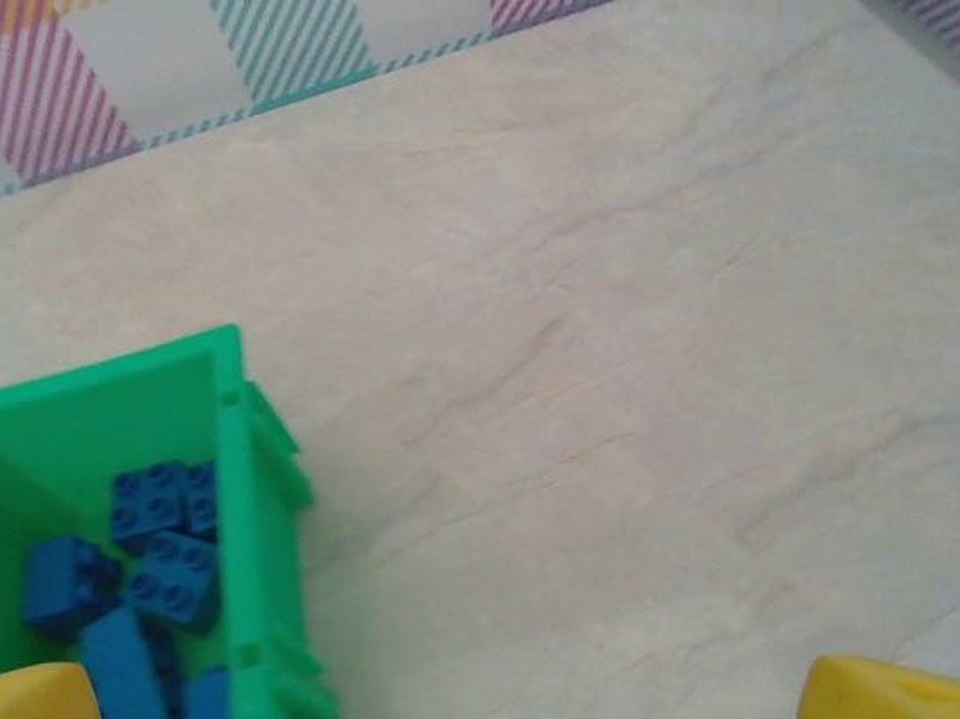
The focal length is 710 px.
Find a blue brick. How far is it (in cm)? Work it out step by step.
Position in the image: (174, 587)
Edge pixels: (165, 621), (195, 541)
Size in pixels = √((195 − 165)² + (621 − 541)²) = 85 px
True size ≈ 3.1 cm
Distance from the camera = focal length × true size ÷ size in pixels = 710 × 3.1 ÷ 85 = 25.9 cm
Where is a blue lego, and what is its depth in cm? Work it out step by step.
Position in the image: (74, 581)
Edge pixels: (68, 641), (77, 539)
Size in pixels = √((77 − 68)² + (641 − 539)²) = 102 px
True size ≈ 4.0 cm
Distance from the camera = focal length × true size ÷ size in pixels = 710 × 4.0 ÷ 102 = 27.8 cm
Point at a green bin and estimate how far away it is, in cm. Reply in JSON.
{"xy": [22, 461], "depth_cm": 28.0}
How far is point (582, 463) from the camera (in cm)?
28.8
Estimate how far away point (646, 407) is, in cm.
29.5
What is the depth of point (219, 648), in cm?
27.1
